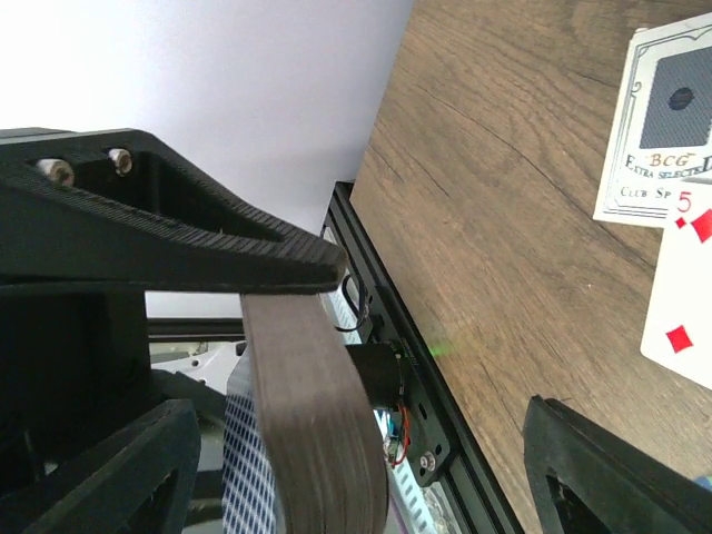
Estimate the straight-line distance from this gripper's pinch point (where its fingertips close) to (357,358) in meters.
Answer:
0.31

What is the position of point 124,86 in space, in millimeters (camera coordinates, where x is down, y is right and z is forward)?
(-200, -254, 474)

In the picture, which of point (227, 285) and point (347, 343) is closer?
point (227, 285)

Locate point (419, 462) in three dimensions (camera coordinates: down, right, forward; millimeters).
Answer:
(171, 58, 379)

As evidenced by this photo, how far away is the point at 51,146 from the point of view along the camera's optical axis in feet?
0.31

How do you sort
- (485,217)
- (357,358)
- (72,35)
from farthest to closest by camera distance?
(72,35), (357,358), (485,217)

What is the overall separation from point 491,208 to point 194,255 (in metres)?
0.28

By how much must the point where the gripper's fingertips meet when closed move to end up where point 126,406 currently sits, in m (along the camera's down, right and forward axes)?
(0.010, -0.074, 0.042)

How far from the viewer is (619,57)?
0.769ft

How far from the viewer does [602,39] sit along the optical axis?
244mm

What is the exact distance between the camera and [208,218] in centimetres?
11.4

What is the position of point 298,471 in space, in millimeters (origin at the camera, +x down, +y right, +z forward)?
(29, -8, 61)

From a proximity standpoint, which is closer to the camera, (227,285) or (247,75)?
(227,285)

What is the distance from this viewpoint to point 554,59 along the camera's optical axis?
0.902ft

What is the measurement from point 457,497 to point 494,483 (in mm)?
45

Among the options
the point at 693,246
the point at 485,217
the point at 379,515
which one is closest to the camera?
the point at 379,515

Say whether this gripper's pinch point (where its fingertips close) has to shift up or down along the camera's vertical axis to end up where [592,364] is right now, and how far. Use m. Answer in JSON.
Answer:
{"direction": "down", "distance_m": 0.020}

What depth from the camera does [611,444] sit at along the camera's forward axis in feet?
0.22

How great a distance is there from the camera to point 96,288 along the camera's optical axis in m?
0.08

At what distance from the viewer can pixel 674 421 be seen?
0.20m

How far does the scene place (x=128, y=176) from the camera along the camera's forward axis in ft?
0.36

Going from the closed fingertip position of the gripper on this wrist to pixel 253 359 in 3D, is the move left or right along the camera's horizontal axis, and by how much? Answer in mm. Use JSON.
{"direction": "left", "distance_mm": 18}

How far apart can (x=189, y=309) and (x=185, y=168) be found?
0.65 metres

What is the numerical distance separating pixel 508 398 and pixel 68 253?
11.38 inches

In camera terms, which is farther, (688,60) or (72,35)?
(72,35)

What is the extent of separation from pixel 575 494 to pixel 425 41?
0.43 meters

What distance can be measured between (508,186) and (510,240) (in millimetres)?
39
